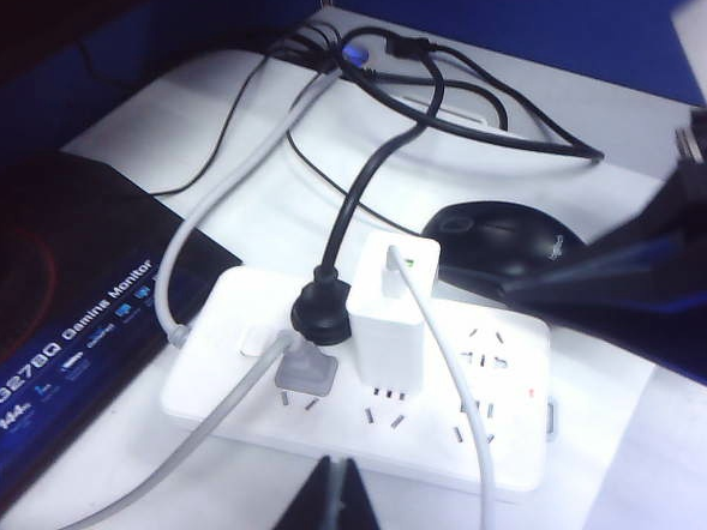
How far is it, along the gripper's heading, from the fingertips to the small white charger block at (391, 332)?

Approximately 10.7 cm.

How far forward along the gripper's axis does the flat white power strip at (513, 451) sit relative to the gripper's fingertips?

Roughly 10.5 cm ahead of the tips.

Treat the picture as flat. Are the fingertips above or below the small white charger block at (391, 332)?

The fingertips appear below the small white charger block at (391, 332) in the picture.

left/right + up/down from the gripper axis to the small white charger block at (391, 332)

You'd move 0.9 cm right and 5.6 cm down.

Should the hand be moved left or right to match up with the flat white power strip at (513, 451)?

Right for the flat white power strip at (513, 451).

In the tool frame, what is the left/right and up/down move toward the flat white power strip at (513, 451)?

You'd move 6.3 cm right and 12.1 cm down.

